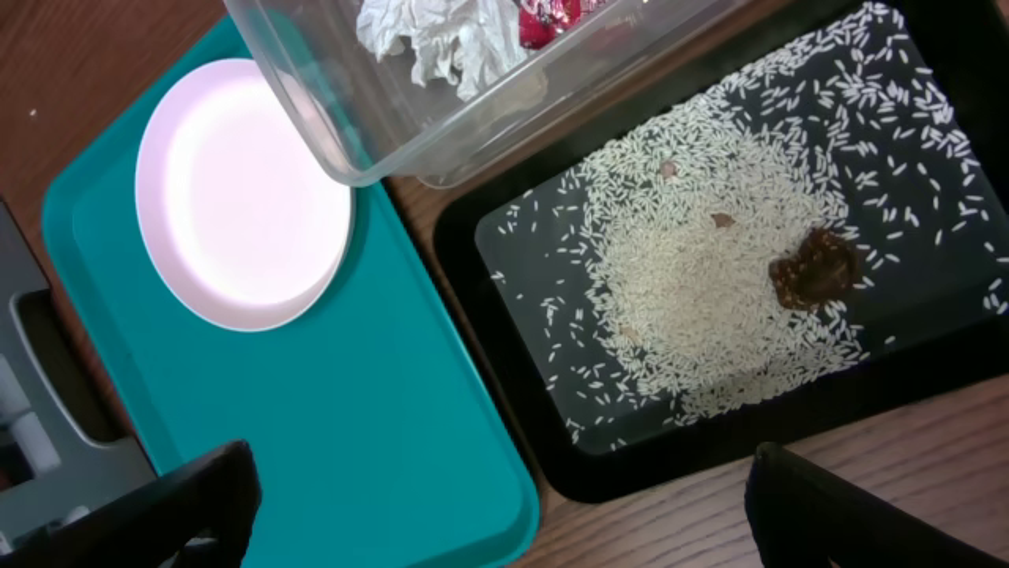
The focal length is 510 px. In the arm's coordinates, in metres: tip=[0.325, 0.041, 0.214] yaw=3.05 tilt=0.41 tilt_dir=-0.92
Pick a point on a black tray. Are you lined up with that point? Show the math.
Black tray: pixel (930, 349)
Spot straight below the gripper: (605, 295)
Offset right in the picture: about 0.162 m
Offset up in the picture: about -0.018 m
Picture right, in the arm's axes = (cos(yaw), sin(yaw)) = (cos(3.05), sin(3.05)) = (-0.996, 0.091)
Picture up, in the arm's axes = (-sin(yaw), cos(yaw)) = (-0.091, -0.996)
Move = offset right * picture right + offset up * picture up = 0.162 * (-0.996, 0.091) + (-0.018) * (-0.091, -0.996) = (-0.160, 0.033) m
Target = tip + move = (0.325, 0.041) + (-0.160, 0.033) = (0.165, 0.074) m
Distance to move = sqrt((-0.160)^2 + 0.033^2) = 0.163 m
Lined up (within 0.02 m)? 0.163 >= 0.02, so no
